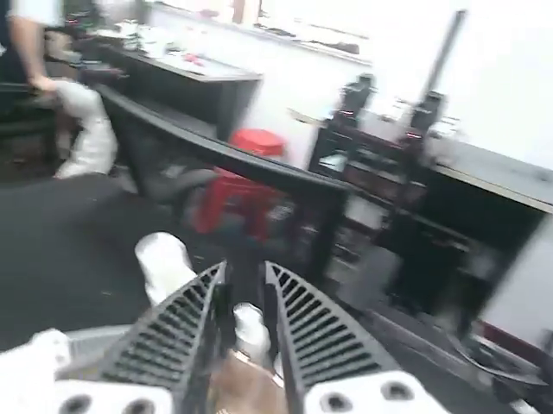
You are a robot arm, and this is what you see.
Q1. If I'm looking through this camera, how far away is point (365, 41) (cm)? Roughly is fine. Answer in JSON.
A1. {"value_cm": 189}

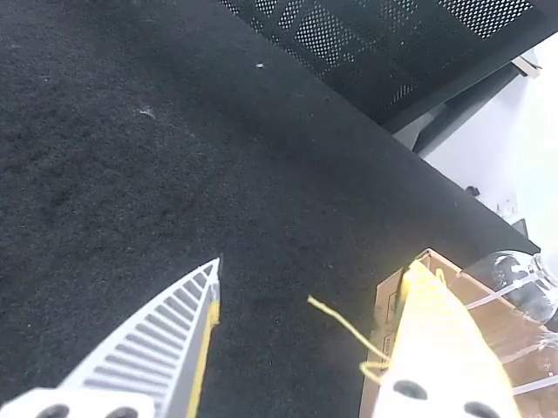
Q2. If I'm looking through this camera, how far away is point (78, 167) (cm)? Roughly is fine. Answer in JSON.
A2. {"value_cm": 22}

